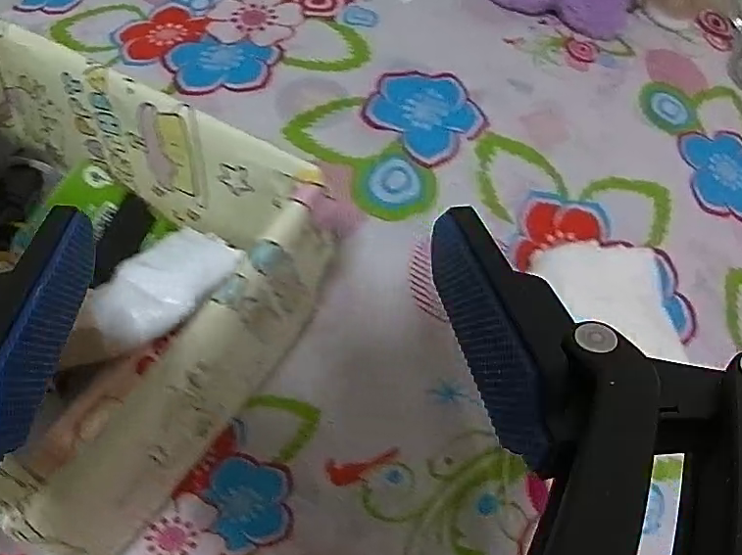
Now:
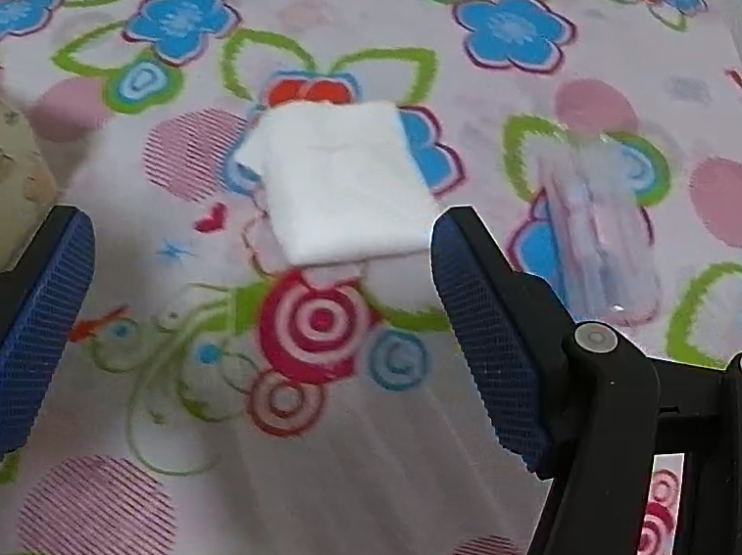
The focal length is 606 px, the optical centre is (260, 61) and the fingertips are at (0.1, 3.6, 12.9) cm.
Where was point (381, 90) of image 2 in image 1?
[626, 226]
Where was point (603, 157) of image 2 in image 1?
out of view
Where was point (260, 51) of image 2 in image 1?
[512, 163]
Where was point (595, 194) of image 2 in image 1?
out of view
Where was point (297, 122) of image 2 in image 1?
[578, 267]
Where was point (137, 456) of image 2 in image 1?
out of view
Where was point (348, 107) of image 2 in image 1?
[618, 252]
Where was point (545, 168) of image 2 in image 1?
out of view
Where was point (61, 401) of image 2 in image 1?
[325, 550]
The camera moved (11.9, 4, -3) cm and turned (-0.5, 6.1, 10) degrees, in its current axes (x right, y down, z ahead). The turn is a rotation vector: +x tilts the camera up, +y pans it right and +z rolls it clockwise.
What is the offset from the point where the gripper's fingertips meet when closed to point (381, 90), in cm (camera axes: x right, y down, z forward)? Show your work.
Match in image 1: (626, 226)
Lens distortion: too large to triangulate
Depth by eye: about 33.7 cm
Right of the camera = (x - centre x) * depth / focal length = (381 - 260) * 33.7 / 606 = 6.7 cm
Down from the camera = (y - centre y) * depth / focal length = (90 - 61) * 33.7 / 606 = 1.6 cm
Offset = (right, down, depth) - fingertips = (6.7, 1.6, 33.7) - (0.1, 3.6, 12.9) = (6.6, -2.0, 20.8) cm
Between the fingers? no
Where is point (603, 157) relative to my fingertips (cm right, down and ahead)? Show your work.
Match in image 1: out of view, so can't triangulate
Depth by eye: about 25.0 cm
Right of the camera: about 16.2 cm
Down from the camera: about 4.5 cm
Offset = (right, down, depth) - fingertips = (16.2, 4.5, 25.0) - (0.1, 3.6, 12.9) = (16.1, 0.9, 12.1) cm
Between the fingers? no
